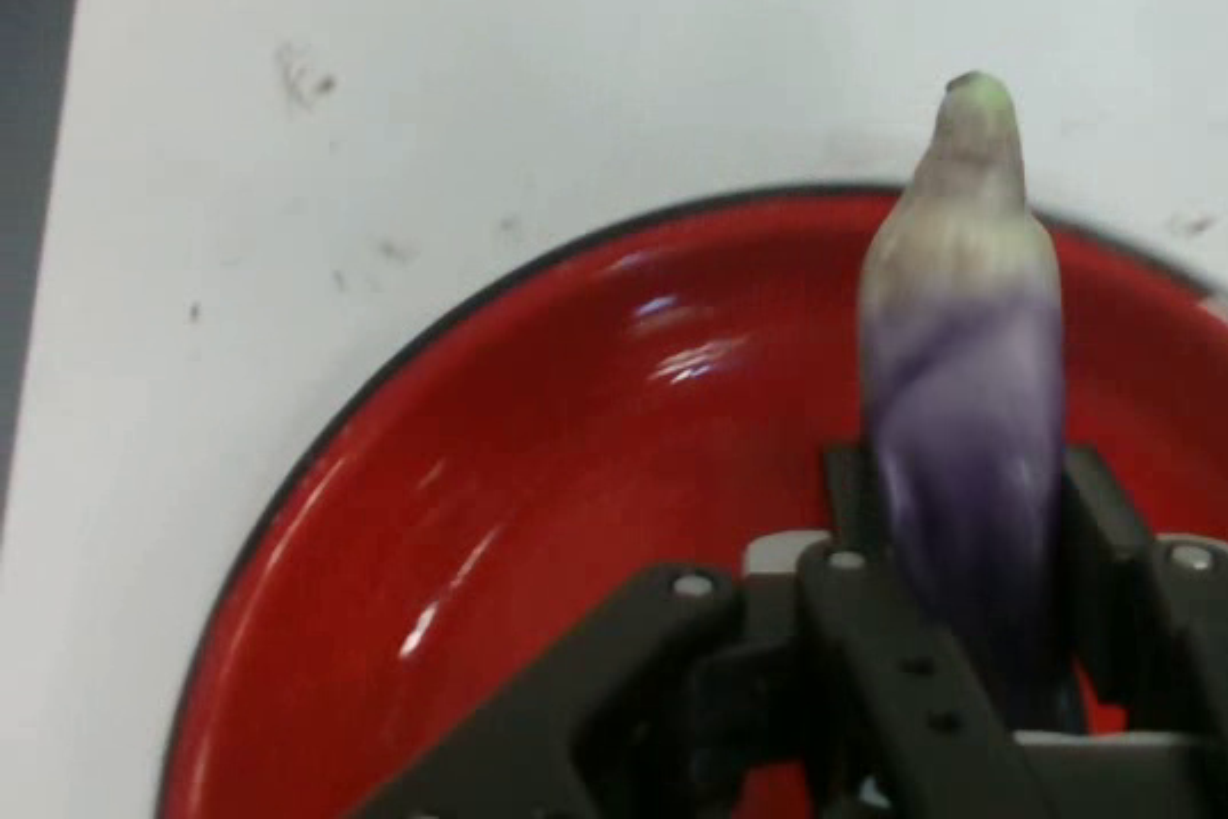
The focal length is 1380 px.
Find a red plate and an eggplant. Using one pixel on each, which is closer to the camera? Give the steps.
Red plate: at (623, 408), depth ≈ 27.0 cm
Eggplant: at (957, 282), depth ≈ 16.2 cm
Compare the depths: 16.2 < 27.0
Answer: eggplant
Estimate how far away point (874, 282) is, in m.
0.170
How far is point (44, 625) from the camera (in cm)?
29.0
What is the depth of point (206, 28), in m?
0.304
